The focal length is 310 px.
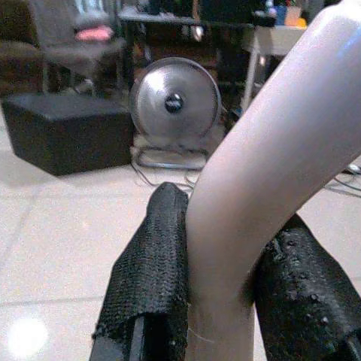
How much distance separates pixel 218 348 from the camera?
0.279 ft

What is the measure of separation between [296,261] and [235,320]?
0.098 ft

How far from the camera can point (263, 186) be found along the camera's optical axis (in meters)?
0.062

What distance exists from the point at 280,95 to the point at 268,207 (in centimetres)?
2.3

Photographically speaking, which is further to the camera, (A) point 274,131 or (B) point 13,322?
(B) point 13,322

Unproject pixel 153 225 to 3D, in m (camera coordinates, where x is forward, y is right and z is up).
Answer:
(0.070, -0.006, -0.010)

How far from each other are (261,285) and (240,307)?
0.015m

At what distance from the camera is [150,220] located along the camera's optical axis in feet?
0.238

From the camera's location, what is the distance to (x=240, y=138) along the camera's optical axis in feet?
0.213

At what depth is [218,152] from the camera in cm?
7.0

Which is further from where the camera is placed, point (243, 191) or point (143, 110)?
point (143, 110)

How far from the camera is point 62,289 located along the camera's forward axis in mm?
883

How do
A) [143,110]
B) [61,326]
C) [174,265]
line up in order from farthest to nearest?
[143,110]
[61,326]
[174,265]

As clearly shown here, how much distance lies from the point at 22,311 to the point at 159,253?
3.062 ft

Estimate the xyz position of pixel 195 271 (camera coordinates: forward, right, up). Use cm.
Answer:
(7.4, 0.4, -2.2)

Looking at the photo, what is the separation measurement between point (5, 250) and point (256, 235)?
1.110 metres

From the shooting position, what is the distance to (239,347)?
87mm

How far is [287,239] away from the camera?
6.5 centimetres

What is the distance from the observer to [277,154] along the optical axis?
0.197ft

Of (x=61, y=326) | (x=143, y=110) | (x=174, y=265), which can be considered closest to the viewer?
(x=174, y=265)

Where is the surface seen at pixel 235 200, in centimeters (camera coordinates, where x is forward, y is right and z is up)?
(6.4, 1.2, -0.4)

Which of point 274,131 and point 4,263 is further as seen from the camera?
point 4,263

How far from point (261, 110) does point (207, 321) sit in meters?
0.055
